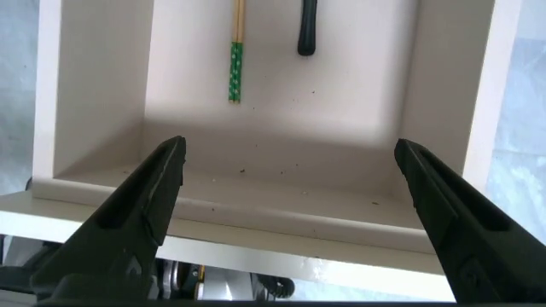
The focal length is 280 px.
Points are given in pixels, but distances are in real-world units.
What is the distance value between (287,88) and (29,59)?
86.6cm

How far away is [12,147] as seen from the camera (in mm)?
819

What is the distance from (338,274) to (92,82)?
0.897ft

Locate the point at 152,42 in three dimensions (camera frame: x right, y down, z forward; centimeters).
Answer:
(-15.4, -14.4, 35.6)

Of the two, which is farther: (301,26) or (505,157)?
(505,157)

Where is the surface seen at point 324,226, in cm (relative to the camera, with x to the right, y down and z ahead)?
(4.3, 5.9, 22.3)

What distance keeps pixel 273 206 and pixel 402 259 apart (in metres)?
0.106

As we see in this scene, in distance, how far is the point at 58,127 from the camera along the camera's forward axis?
0.230 meters

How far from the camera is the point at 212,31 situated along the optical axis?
35.6 centimetres

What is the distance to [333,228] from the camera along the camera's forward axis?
0.223 m

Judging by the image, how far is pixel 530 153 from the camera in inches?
27.73

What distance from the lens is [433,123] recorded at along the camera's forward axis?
265 millimetres

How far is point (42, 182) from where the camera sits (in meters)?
0.231

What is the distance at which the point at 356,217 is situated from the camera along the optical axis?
23.5cm

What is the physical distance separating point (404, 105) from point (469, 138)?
0.144 meters

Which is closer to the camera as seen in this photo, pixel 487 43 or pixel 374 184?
pixel 487 43

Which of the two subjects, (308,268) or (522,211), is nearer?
(308,268)

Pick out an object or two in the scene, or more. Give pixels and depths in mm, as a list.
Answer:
- chopsticks [236,51]: 351 mm
- spoon handle [307,30]: 340 mm
